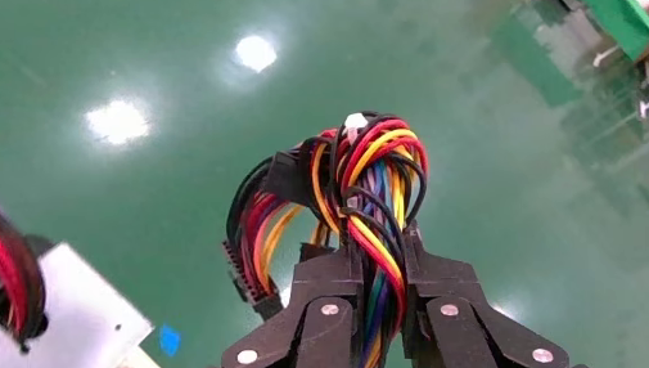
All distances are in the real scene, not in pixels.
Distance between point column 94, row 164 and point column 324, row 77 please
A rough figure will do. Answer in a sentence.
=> The segment joining point column 94, row 164 and point column 324, row 77 has a length of 1.14 m.
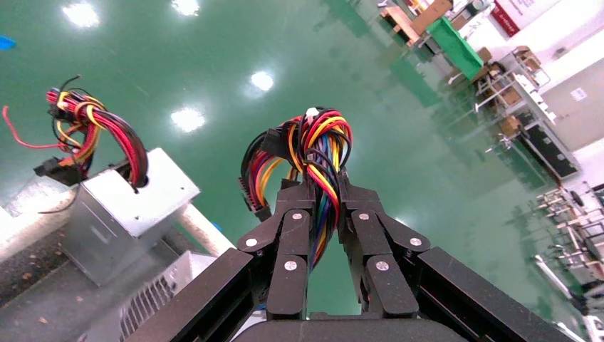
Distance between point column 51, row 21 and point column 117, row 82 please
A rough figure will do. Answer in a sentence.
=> The segment joining point column 51, row 21 and point column 117, row 82 has a length of 0.40 m.
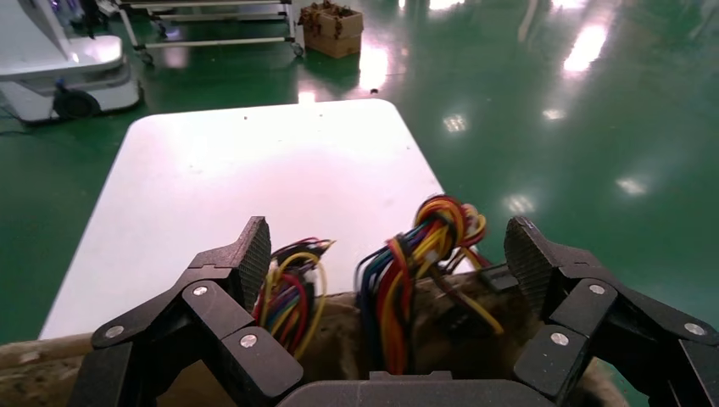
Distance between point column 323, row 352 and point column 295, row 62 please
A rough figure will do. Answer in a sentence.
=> The segment joining point column 323, row 352 and point column 295, row 62 has a length of 2.69 m.
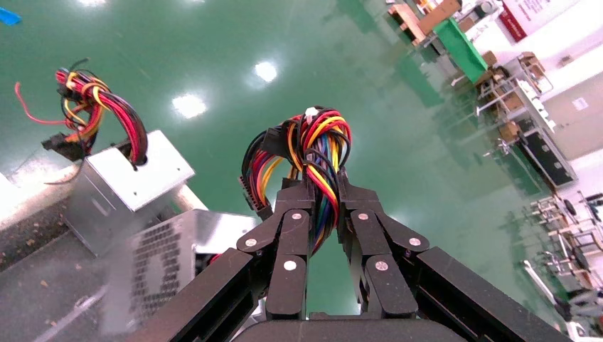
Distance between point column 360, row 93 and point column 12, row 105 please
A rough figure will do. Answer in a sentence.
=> The segment joining point column 360, row 93 and point column 12, row 105 has a length of 2.47 m.
